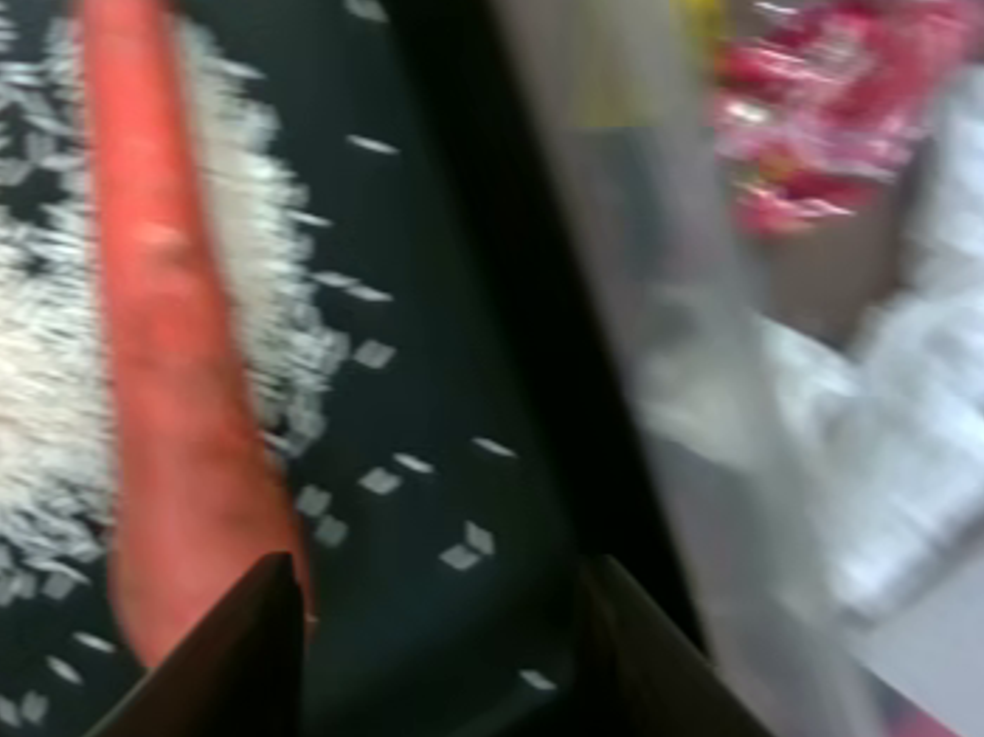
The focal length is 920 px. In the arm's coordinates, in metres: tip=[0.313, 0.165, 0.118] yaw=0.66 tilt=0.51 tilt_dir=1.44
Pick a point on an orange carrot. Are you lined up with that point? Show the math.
Orange carrot: at (203, 496)
Where the gripper would land: (254, 382)
Offset right in the image ≈ -0.013 m
Offset up in the image ≈ -0.019 m
Image right, in the arm's axes = (cos(yaw), sin(yaw)) = (cos(0.66), sin(0.66)) = (0.790, 0.613)
Image up, in the arm's axes = (-sin(yaw), cos(yaw)) = (-0.613, 0.790)
Move = offset right × image right + offset up × image up = -0.013 × (0.790, 0.613) + (-0.019) × (-0.613, 0.790) = (0.001, -0.023) m
Target = tip + move = (0.313, 0.165) + (0.001, -0.023) = (0.314, 0.142) m
Distance to move = √(0.001² + (-0.023)²) = 0.023 m
Lined up (within 0.02 m)? 0.023 ≥ 0.02, so no
